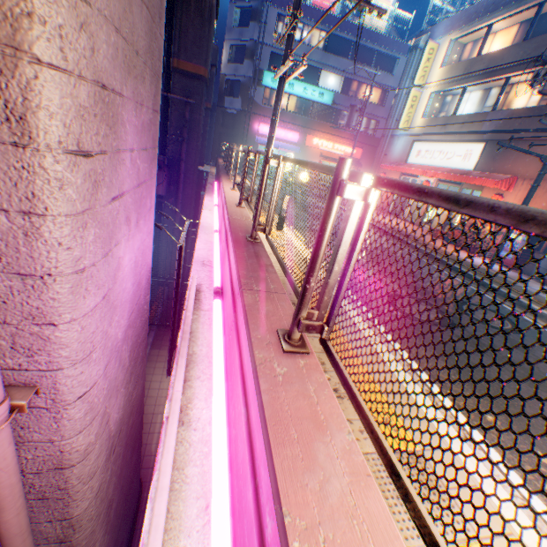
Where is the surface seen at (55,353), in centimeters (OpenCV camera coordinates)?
(-163, 60, 210)

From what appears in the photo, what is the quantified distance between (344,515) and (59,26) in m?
2.65

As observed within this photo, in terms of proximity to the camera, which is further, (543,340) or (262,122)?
(262,122)

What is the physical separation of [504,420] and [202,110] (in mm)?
15445

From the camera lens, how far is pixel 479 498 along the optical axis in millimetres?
2374

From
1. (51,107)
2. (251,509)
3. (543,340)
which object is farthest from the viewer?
(543,340)

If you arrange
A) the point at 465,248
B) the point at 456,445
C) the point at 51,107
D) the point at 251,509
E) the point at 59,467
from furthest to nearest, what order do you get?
the point at 465,248
the point at 456,445
the point at 59,467
the point at 51,107
the point at 251,509

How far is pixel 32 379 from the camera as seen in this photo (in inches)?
84.6

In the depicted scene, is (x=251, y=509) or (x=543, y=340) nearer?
(x=251, y=509)

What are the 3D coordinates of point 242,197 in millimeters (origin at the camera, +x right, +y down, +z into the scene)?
(-708, -1722, 6402)

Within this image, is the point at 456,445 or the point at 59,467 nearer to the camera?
the point at 59,467

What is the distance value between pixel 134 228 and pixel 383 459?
3.12 meters

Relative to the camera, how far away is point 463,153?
16379 millimetres

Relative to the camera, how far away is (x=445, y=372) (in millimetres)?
4359

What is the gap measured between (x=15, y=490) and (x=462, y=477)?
3.72 m

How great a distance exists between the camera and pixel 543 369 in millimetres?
5143

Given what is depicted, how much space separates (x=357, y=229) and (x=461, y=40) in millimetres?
24594

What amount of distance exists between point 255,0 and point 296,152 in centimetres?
1359

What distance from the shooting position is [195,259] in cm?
514

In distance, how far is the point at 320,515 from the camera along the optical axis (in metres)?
1.10

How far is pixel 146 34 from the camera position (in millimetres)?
2747

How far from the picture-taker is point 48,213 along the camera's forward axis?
5.67ft

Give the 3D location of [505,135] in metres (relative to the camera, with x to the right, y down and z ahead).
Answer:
(11.41, -6.79, 13.94)
